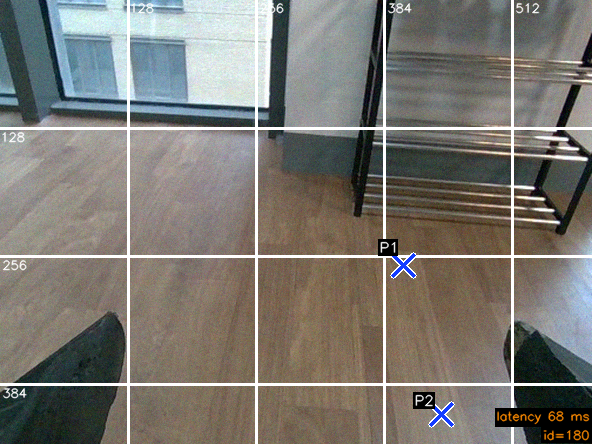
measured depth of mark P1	98 cm
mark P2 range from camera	68 cm
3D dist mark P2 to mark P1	35 cm
